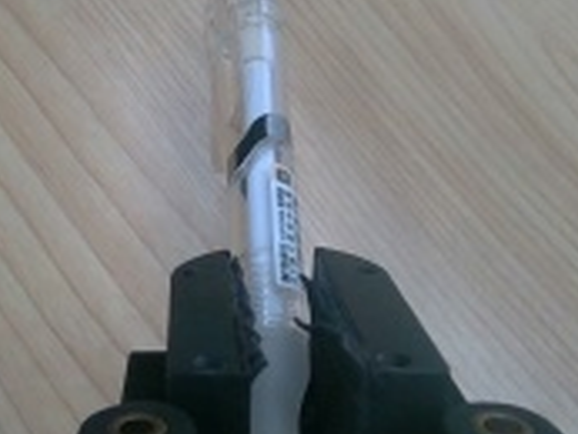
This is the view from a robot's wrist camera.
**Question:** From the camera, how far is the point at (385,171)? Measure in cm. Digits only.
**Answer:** 17.8

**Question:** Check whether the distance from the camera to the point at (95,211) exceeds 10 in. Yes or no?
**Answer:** No

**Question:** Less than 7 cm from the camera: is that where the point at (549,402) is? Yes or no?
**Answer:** No

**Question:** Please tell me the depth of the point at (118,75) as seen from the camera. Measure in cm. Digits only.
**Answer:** 19.0

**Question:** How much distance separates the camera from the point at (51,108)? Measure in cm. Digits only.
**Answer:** 18.5

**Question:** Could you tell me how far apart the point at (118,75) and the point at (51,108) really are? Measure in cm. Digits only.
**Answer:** 2.0

